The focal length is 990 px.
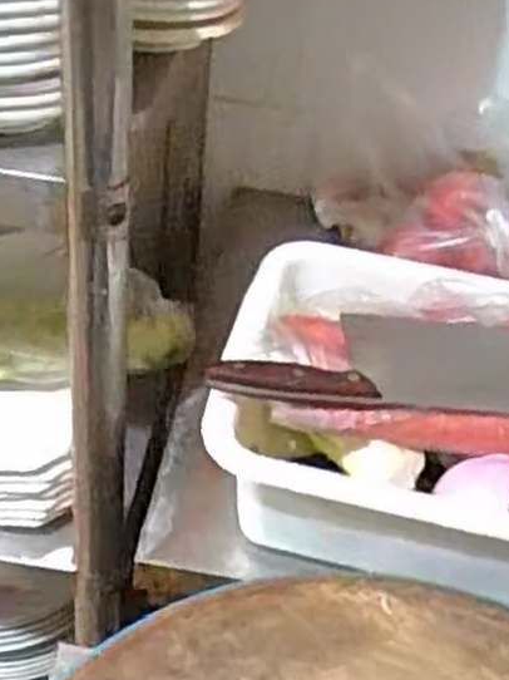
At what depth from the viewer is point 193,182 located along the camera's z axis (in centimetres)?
120.7

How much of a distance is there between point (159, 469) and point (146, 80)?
18.24 inches

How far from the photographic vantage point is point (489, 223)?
973 mm

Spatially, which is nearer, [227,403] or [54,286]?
[227,403]

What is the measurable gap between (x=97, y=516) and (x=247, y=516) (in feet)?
0.692

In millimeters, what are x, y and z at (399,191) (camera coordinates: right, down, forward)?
(150, -155, 1038)

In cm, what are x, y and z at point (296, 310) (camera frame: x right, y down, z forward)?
(3.3, -2.3, 78.3)

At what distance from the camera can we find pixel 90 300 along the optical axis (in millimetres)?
728

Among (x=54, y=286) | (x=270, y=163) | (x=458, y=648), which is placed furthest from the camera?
(x=270, y=163)

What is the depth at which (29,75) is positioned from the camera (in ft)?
2.153

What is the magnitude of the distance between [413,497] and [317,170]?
0.586 m

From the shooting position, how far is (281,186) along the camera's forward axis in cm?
117.9

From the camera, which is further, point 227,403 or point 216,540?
point 216,540

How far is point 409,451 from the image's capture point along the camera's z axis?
2.394ft

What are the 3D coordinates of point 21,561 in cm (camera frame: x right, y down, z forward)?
(-22.1, 21.0, 93.8)

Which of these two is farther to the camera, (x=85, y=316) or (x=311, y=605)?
(x=85, y=316)

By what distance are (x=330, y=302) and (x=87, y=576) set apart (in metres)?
0.338

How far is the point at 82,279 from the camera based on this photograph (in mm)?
708

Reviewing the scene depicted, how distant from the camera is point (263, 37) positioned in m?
1.068

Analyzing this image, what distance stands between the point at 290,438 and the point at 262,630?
23.4 centimetres

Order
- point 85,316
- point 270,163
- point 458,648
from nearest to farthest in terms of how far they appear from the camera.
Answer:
point 458,648
point 85,316
point 270,163

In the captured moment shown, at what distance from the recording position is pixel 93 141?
70.7 cm

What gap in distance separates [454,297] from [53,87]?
0.365m
